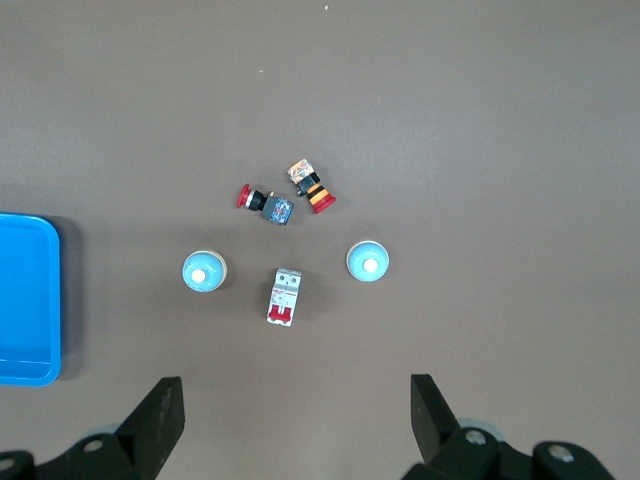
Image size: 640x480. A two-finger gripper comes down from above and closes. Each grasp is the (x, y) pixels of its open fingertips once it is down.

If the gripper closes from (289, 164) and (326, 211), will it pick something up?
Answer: Yes

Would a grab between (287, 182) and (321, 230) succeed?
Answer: No

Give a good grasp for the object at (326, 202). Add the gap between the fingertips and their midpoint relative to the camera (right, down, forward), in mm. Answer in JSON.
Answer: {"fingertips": [[312, 155], [318, 216]], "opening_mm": 90, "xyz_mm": [-11, -82, 575]}

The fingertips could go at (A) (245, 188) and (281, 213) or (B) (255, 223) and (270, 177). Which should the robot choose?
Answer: B

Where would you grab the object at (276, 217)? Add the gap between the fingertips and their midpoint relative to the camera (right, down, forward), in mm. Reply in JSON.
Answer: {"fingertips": [[260, 221], [274, 184]], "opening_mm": 58, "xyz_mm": [-82, -57, 578]}

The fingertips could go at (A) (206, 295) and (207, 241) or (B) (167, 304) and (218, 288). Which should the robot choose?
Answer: A

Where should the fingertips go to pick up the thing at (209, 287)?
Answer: [[189, 248], [224, 289]]

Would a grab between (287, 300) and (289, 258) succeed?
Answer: No

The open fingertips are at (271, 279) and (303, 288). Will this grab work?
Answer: Yes

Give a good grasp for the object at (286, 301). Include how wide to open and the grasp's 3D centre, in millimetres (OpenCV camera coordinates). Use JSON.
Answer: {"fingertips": [[265, 292], [302, 300]], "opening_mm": 55, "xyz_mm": [-56, 81, 569]}

